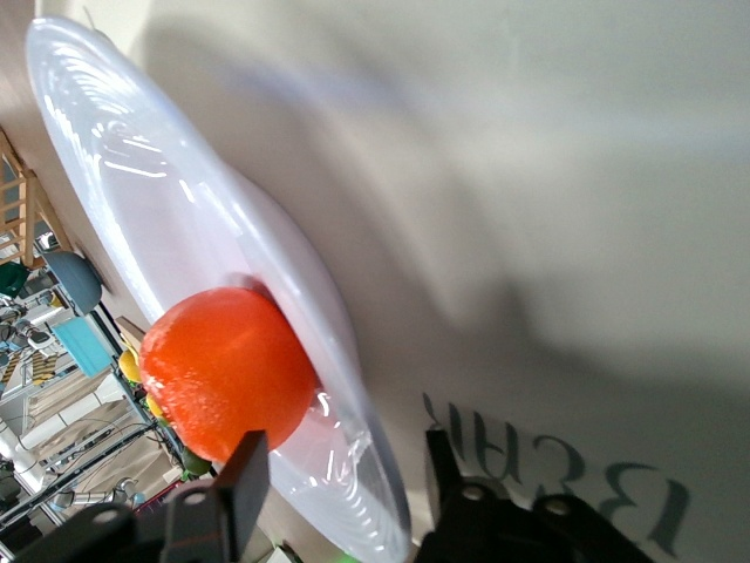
Q: Distance from the jaw tips to the orange at (227, 372) along the approach axis?
A: 0.9 cm more.
Q: How far to go forward till I'm level with the plate at (183, 228)?
A: 6.8 cm along the approach axis.
Q: vertical gripper-frame offset to the plate at (183, 228)?
A: Go 8.0 cm up.
Q: Quick one: lateral offset from the jaws to the plate at (183, 228)?
A: 8.4 cm left, approximately.
Q: to reach the orange at (227, 372) do the jaws go right? (yes/no)
A: No
